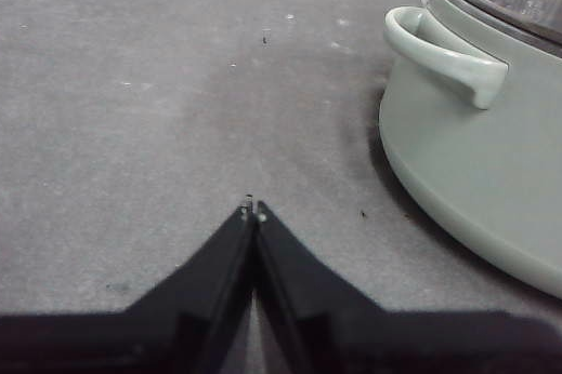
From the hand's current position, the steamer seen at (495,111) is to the right.
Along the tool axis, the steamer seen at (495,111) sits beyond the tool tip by 106 millimetres.
